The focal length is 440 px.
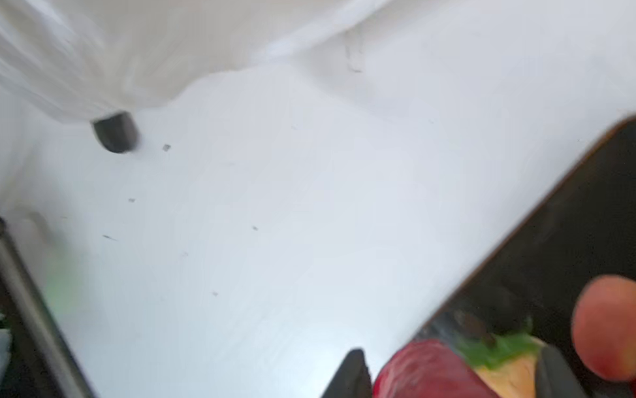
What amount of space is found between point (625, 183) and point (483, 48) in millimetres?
125

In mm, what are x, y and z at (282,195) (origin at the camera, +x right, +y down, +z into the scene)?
(-21, -4, 321)

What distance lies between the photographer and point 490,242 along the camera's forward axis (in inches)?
9.29

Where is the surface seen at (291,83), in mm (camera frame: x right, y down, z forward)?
(-18, -81, 343)

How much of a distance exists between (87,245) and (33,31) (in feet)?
0.764

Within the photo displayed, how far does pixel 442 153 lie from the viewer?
0.264 meters

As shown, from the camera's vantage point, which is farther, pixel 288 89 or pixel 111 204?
pixel 111 204

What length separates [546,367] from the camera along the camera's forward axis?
3.25 inches

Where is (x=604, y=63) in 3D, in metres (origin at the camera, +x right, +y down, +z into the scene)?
(0.167, -0.073, 0.219)

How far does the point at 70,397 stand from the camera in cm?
36.5

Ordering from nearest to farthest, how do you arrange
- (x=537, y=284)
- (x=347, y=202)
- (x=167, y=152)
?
(x=537, y=284)
(x=347, y=202)
(x=167, y=152)

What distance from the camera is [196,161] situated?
370 mm

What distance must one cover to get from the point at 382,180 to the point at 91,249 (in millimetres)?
235

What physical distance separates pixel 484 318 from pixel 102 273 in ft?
0.931

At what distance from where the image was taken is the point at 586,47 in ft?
0.745

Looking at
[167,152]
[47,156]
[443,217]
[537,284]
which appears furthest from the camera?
[47,156]

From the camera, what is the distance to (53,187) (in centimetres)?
44.4

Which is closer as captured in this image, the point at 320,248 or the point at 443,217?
the point at 443,217

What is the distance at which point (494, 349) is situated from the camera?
183mm

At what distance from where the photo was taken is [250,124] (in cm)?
35.3

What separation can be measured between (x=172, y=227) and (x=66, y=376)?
106 millimetres

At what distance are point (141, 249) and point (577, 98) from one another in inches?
12.45

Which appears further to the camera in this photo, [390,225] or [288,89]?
[288,89]
